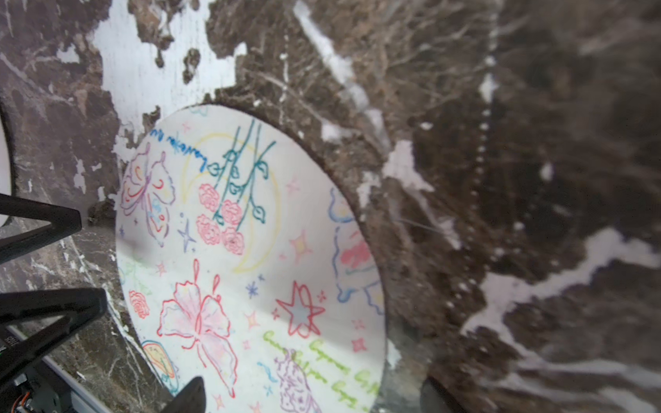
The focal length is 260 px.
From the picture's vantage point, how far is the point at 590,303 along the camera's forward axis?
7.8cm

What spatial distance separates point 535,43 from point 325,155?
0.209ft

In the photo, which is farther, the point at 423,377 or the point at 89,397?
the point at 89,397

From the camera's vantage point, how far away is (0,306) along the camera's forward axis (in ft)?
0.305

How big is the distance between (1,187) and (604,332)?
39.2 centimetres

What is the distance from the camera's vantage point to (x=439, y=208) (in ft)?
0.288

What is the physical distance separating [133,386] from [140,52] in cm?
22.4

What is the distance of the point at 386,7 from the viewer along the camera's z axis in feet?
0.271

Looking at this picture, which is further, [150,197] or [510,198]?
[150,197]

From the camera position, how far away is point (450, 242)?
0.290 ft

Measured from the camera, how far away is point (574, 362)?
82 mm

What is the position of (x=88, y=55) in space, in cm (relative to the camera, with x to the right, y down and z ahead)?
(-13.5, -7.8, 13.7)

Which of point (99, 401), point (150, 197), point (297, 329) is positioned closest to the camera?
point (297, 329)

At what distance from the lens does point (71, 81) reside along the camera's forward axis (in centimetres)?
14.7

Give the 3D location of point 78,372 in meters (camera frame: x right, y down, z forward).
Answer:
(-0.246, 0.151, 0.231)

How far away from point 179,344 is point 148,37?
15.9cm

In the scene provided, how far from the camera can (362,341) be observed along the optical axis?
10.6 cm

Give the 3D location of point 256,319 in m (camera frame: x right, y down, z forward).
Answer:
(-0.037, 0.052, 0.127)

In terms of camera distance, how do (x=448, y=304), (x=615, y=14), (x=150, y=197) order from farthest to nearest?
(x=150, y=197), (x=448, y=304), (x=615, y=14)

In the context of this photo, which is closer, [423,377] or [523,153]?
[523,153]

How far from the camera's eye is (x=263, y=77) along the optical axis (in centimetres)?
10.2

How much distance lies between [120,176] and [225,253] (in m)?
0.085

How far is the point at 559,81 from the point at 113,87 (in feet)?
0.618
